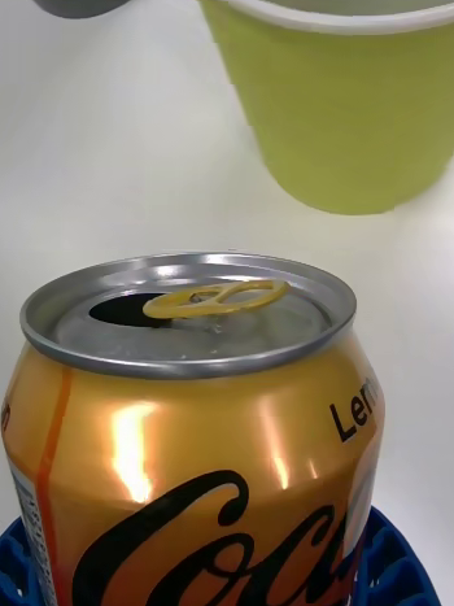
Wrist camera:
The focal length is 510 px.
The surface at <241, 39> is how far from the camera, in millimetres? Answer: 230 mm.
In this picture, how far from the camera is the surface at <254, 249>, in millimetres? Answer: 420 mm.
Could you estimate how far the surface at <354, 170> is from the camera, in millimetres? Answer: 328 mm.
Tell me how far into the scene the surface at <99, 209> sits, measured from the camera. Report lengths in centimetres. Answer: 45.8 cm.
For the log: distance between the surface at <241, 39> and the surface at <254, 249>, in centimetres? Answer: 20.4 cm.
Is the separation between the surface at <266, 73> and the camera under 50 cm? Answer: Yep.
